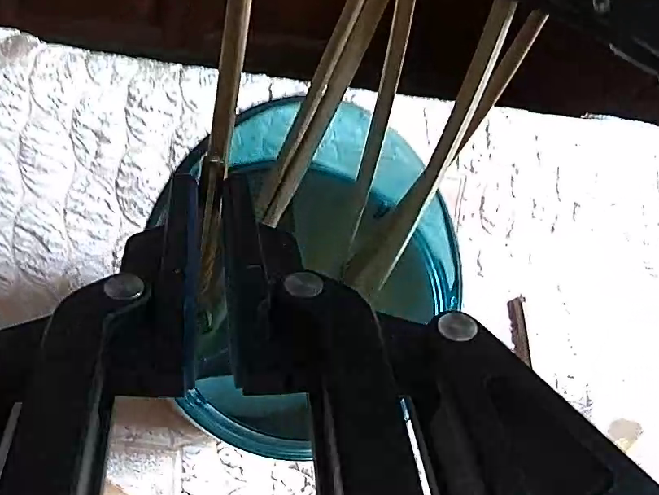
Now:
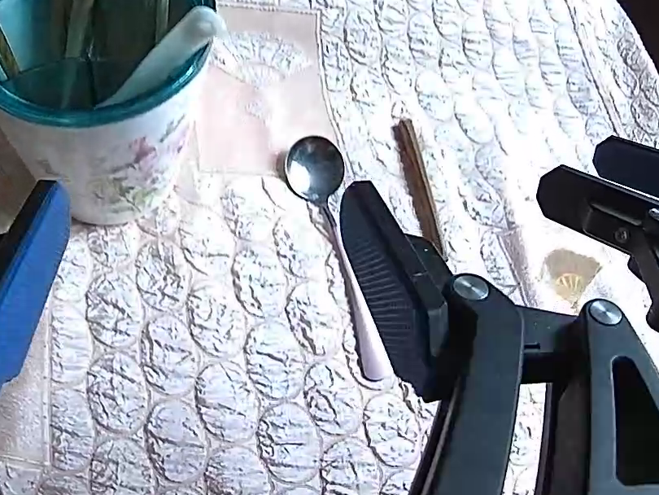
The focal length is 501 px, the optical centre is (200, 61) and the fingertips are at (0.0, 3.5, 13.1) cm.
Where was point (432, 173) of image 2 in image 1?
[535, 352]
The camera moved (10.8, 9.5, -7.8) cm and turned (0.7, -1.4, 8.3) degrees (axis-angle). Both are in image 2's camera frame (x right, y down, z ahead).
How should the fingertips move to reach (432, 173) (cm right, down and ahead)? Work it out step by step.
Same point in image 1: (535, 352)
Lens distortion: too large to triangulate
Depth by eye ≈ 31.7 cm
Right of the camera ≈ 16.2 cm
Down from the camera ≈ 7.8 cm
Offset = (right, down, depth) - fingertips = (16.2, 7.8, 31.7) - (0.0, 3.5, 13.1) = (16.2, 4.3, 18.6) cm
If I closed now, would that point be between the fingertips? no
